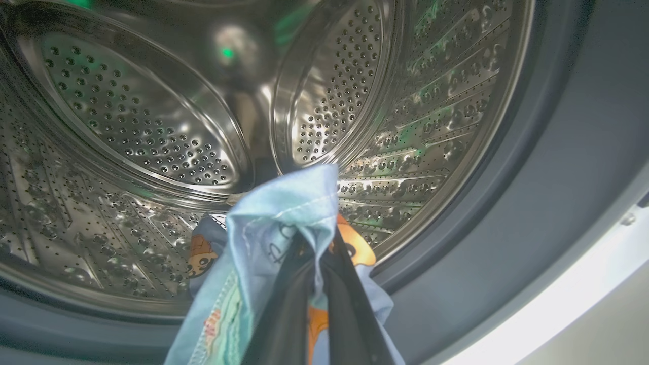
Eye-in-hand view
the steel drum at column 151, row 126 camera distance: 348 millimeters
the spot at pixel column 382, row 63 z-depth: 409 millimeters
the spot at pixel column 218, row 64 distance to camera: 316 millimeters
